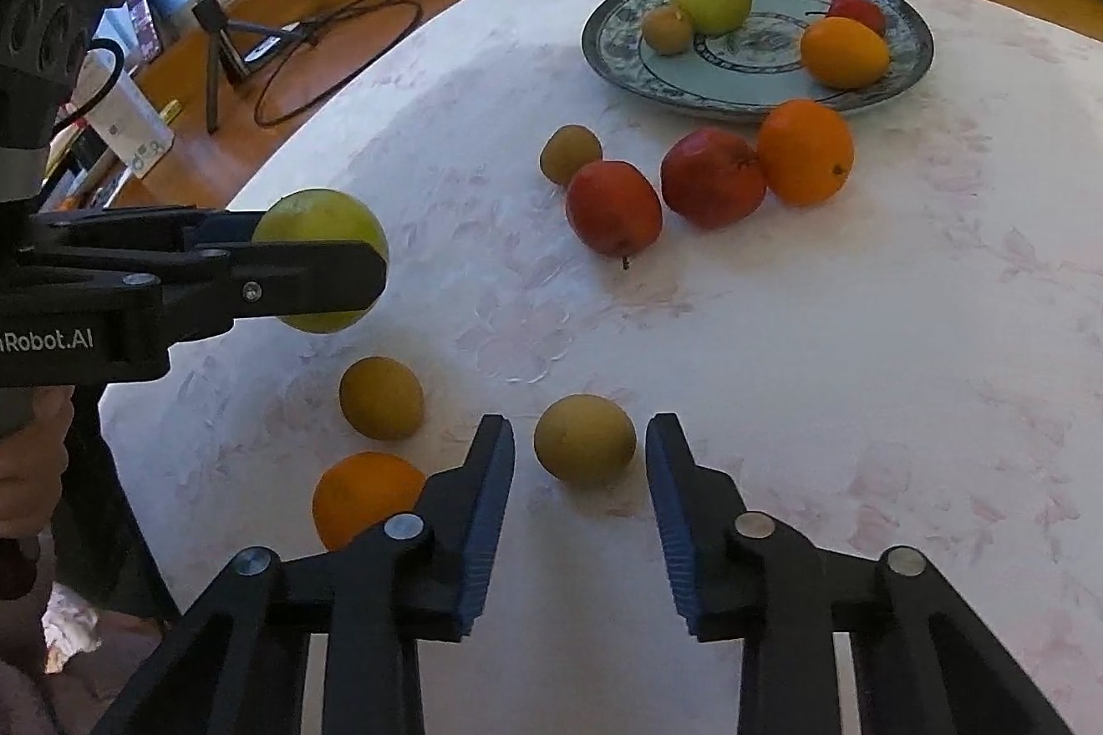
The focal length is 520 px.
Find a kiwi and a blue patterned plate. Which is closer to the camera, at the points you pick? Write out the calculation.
Kiwi: at (573, 144), depth ≈ 18.7 cm
Blue patterned plate: at (736, 77), depth ≈ 21.2 cm
Compare the depths: 18.7 < 21.2
Closer to the camera: kiwi
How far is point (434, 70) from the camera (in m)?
0.300
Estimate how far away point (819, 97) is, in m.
0.190
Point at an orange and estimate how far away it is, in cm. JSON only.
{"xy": [805, 149], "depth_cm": 14.7}
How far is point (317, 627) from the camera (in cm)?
6.2
